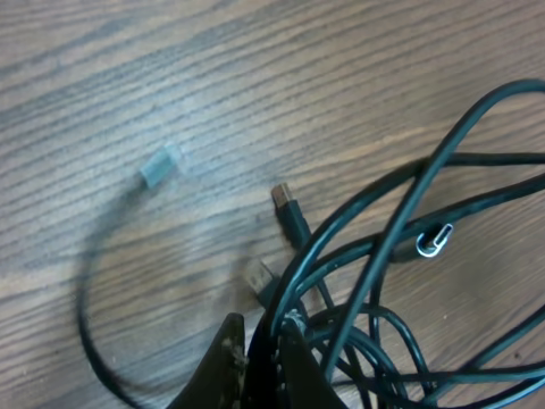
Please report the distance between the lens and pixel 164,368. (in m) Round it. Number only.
0.22
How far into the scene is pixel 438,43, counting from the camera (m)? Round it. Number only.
0.29
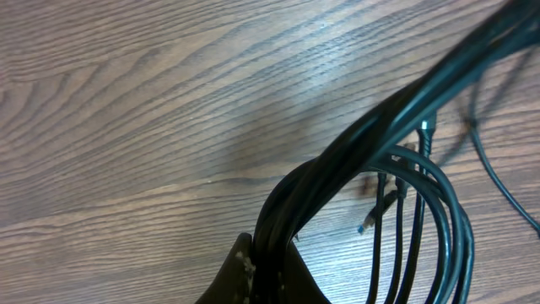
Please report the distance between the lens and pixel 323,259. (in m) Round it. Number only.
0.26
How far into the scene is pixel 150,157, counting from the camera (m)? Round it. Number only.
0.25
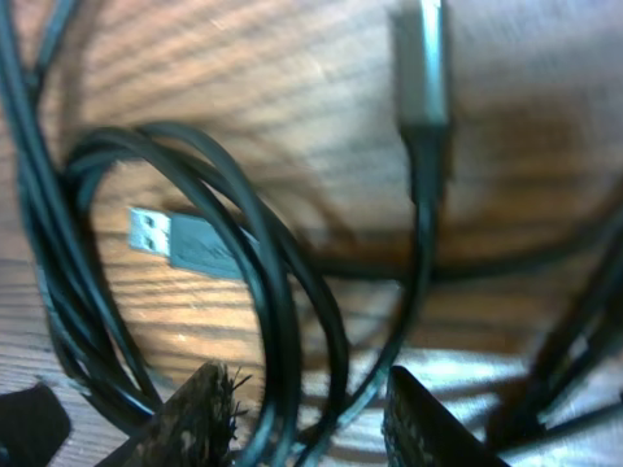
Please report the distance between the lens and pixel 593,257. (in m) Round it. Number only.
0.09
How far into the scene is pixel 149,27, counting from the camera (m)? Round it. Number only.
0.11
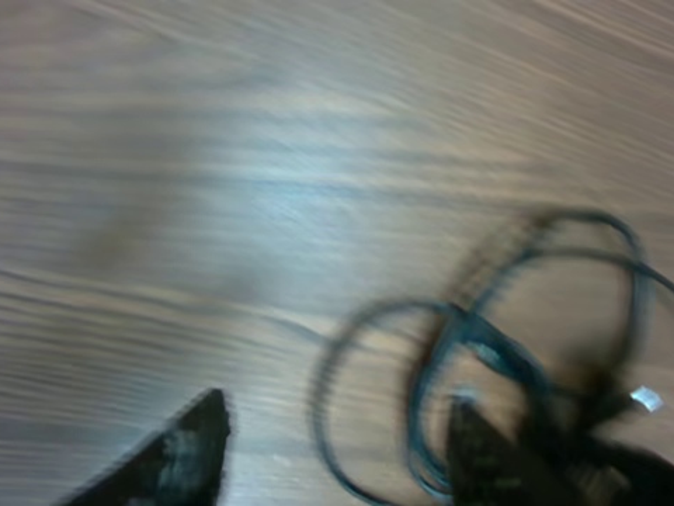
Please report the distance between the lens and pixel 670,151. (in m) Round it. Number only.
0.32
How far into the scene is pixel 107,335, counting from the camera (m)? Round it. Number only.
0.22
